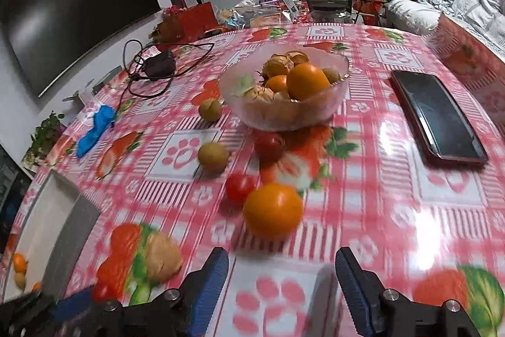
> Planning a pinch grasp on the orange at (274,208): how wide is it in inches?
1.4 inches
> Would you say the blue cloth at (102,119) or the orange at (274,208) is farther from the camera?
the blue cloth
> The phone at (435,115) is how far from the camera in inches?
6.7 inches
